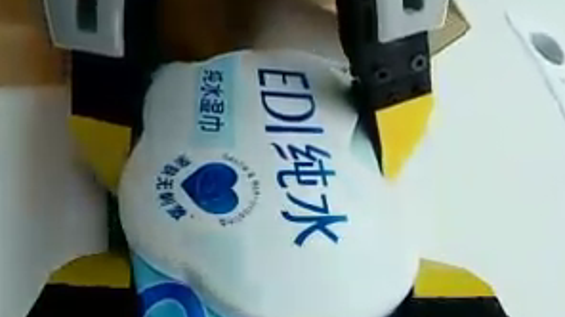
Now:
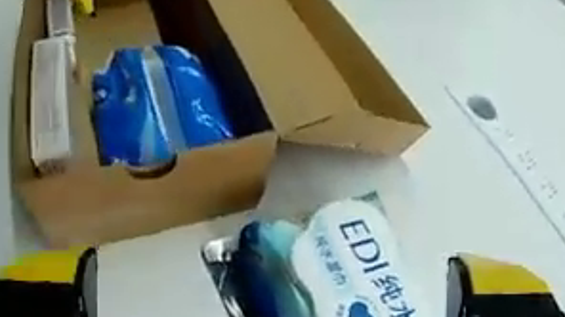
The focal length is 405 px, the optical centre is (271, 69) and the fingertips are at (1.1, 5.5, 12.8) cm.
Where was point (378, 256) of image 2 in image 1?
[307, 118]
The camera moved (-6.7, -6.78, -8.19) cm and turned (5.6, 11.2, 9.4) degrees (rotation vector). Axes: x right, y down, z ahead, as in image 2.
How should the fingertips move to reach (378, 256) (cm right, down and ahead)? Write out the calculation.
Same point in image 1: (307, 118)
Lens distortion: too large to triangulate
Depth ≈ 21.0 cm
Right of the camera ≈ 6.2 cm
Down from the camera ≈ 10.8 cm
Offset = (right, down, depth) - fingertips = (6.2, 10.8, 21.0) - (1.1, 5.5, 12.8) = (5.1, 5.3, 8.2) cm
Between the fingers? no
